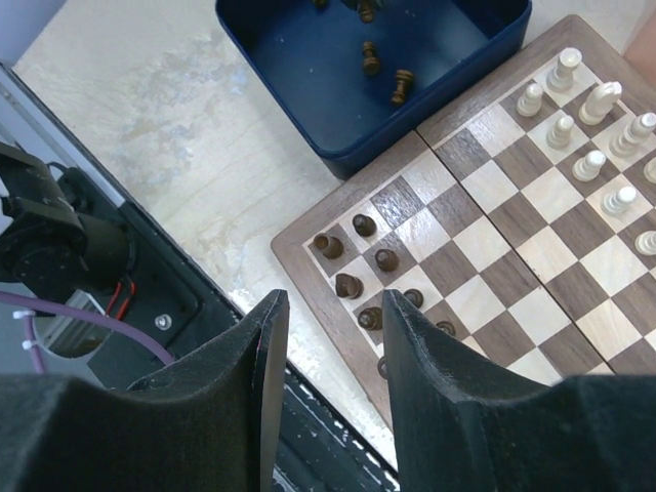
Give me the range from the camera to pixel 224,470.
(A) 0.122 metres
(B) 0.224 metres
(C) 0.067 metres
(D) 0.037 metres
C
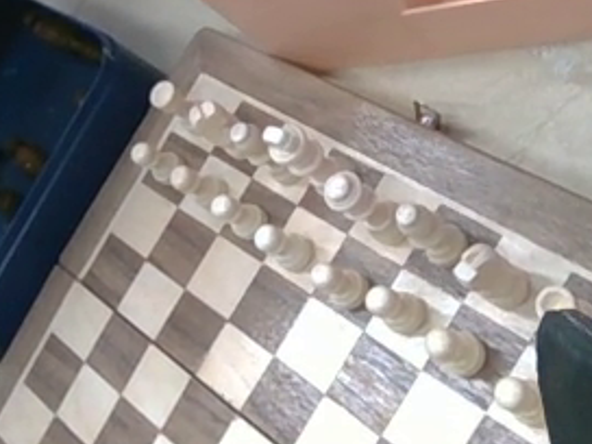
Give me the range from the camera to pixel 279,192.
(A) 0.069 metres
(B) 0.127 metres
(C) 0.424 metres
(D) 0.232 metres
C
